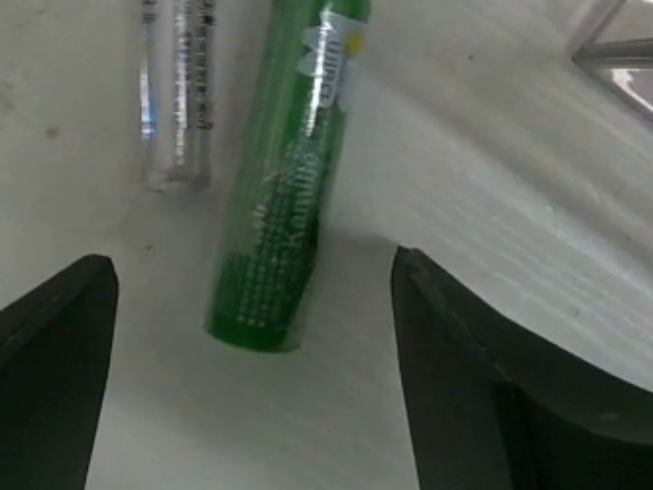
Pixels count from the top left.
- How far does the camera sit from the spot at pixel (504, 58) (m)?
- roughly 0.147 m
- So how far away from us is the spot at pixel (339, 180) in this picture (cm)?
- roughly 15.3 cm
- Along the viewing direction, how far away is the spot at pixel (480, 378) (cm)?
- roughly 8.7 cm
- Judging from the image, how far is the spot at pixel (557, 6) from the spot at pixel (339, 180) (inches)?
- roughly 2.1 in
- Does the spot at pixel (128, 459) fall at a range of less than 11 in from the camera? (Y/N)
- Y
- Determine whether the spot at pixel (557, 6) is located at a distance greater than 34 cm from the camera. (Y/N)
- N
